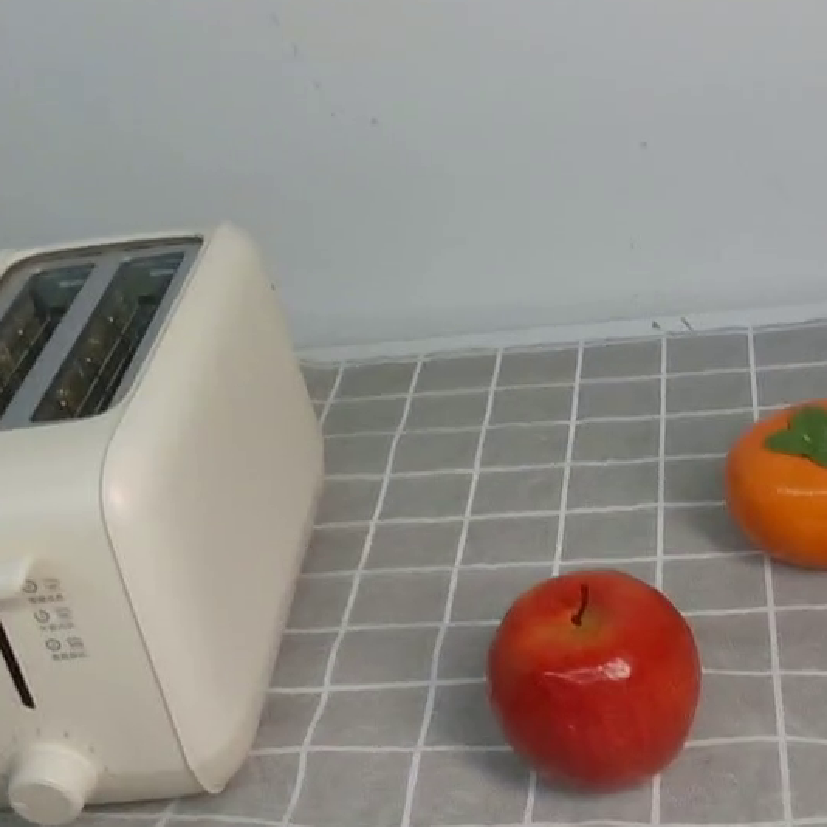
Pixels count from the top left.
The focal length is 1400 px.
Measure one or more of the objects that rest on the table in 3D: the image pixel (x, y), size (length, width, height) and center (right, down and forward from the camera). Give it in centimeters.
1. red apple: [595, 676], [7.8, 5.7, 7.0], [7.0, 11.1, 53.0] cm

